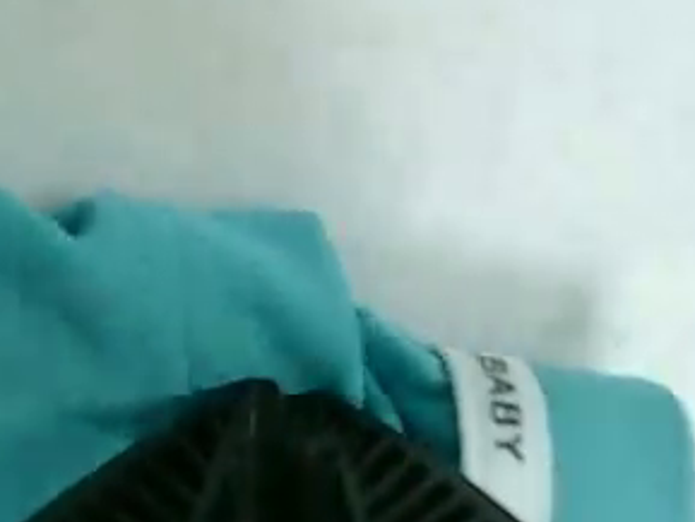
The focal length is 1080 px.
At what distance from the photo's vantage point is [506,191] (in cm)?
12.8

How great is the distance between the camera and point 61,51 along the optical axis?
0.123 m

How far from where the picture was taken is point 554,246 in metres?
0.130

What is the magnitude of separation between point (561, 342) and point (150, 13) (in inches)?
2.47

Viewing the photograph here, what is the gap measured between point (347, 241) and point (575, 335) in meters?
0.031

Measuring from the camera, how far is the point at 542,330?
5.23 inches

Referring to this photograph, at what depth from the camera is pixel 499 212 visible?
129 mm

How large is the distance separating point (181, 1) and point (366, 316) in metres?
0.041

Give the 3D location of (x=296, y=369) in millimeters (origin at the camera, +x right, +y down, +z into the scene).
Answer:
(-6, 12, 124)

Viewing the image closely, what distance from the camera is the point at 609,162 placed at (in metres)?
0.128

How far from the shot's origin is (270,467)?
122 mm

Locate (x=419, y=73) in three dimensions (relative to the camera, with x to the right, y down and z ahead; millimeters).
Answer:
(8, -21, 124)

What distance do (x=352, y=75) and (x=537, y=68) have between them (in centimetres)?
2.1

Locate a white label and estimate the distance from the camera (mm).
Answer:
(491, 412), 122 mm

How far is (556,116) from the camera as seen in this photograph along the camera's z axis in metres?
0.126
